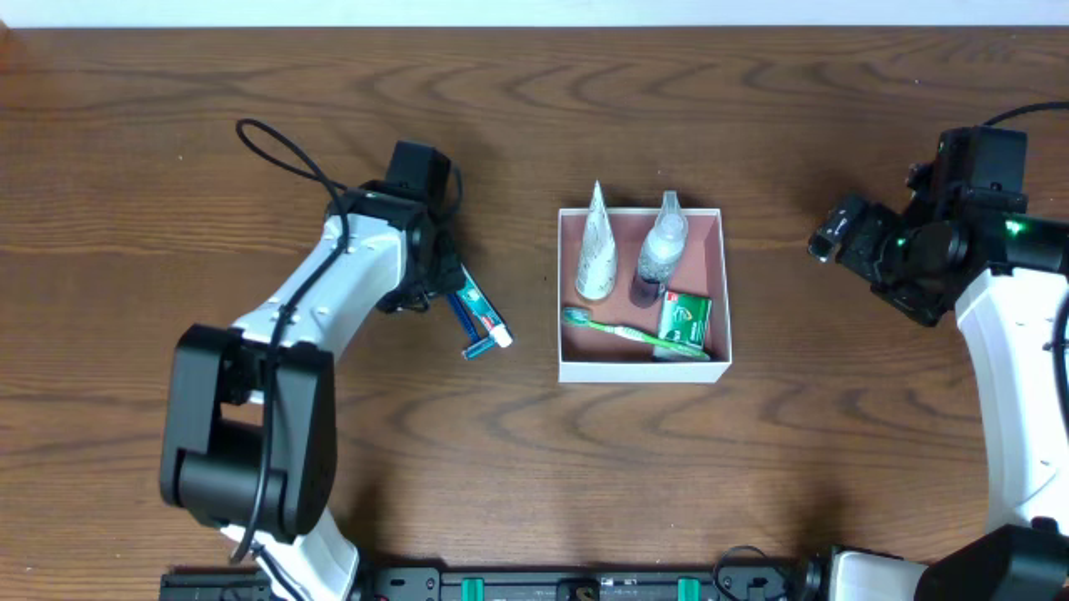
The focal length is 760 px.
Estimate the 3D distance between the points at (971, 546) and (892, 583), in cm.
15.9
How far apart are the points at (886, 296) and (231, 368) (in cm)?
56.2
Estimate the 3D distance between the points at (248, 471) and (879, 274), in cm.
54.8
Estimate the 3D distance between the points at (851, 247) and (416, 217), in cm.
39.0
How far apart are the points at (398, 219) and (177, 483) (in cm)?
26.4
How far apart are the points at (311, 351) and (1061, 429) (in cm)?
44.5
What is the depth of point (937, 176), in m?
0.609
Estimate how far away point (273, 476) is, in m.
0.472
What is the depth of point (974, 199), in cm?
57.0
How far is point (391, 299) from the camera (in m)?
0.821
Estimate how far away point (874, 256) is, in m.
0.689
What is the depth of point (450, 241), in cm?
83.1
